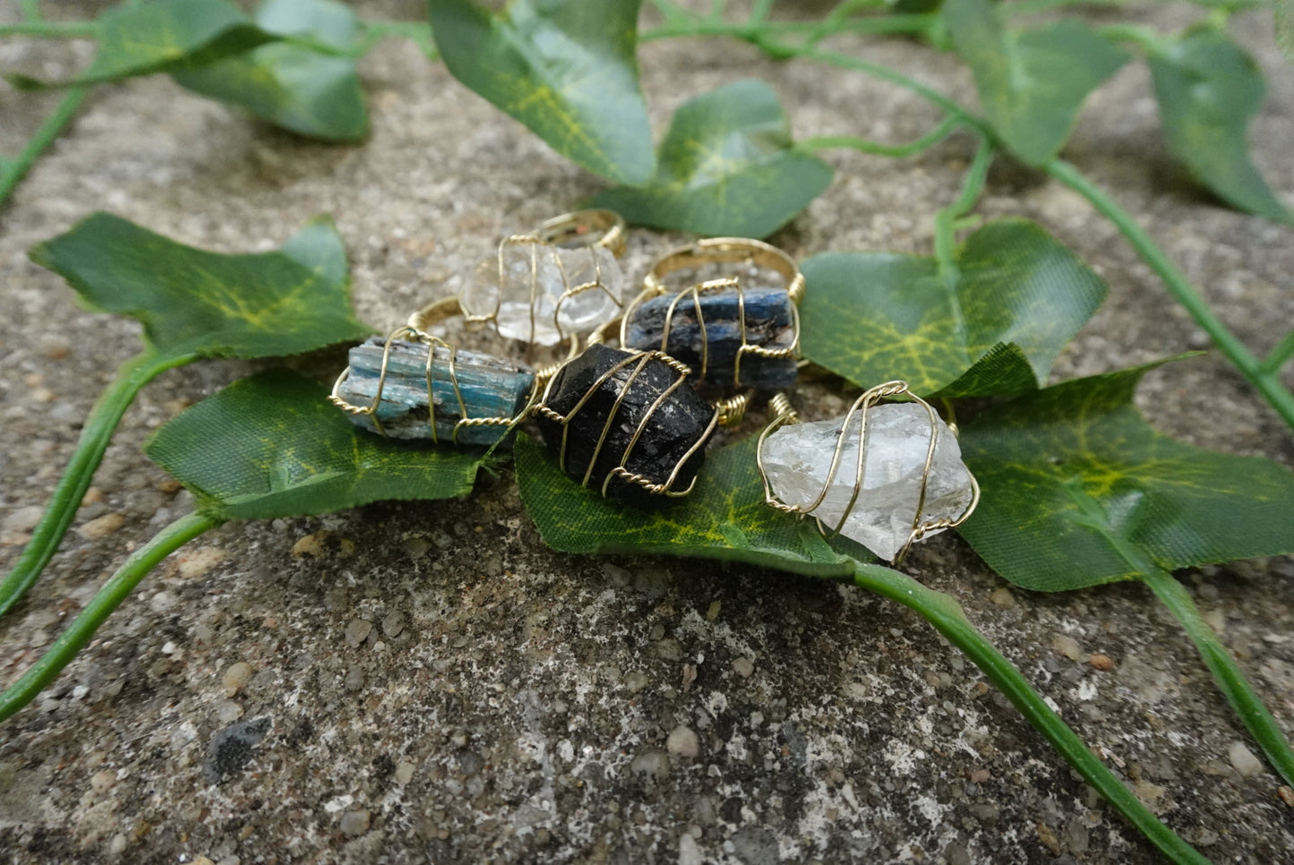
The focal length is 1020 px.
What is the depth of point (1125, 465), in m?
0.110
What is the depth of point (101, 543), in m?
0.107
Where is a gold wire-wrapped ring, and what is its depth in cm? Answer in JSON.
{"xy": [727, 256], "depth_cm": 13.4}
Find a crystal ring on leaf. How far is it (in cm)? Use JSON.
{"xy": [869, 469], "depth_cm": 10.2}
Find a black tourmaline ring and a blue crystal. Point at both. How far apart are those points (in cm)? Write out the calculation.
Black tourmaline ring: at (627, 424), depth ≈ 10.1 cm
Blue crystal: at (410, 390), depth ≈ 10.6 cm
Difference in the image plane ≈ 2.3 cm
Depth difference = 10.6 - 10.1 = 0.5 cm
Straight-line distance = sqrt(difference in the image plane^2 + depth difference^2) = sqrt(2.3^2 + 0.5^2) = 2.4 cm
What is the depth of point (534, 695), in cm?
9.8
